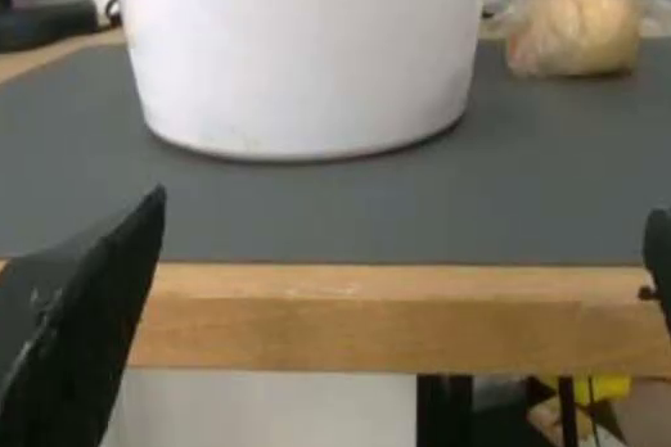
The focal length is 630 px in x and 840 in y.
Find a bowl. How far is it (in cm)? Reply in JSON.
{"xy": [297, 19], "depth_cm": 27.8}
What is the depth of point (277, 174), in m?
0.299
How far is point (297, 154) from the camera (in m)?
0.305
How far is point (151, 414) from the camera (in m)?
1.057
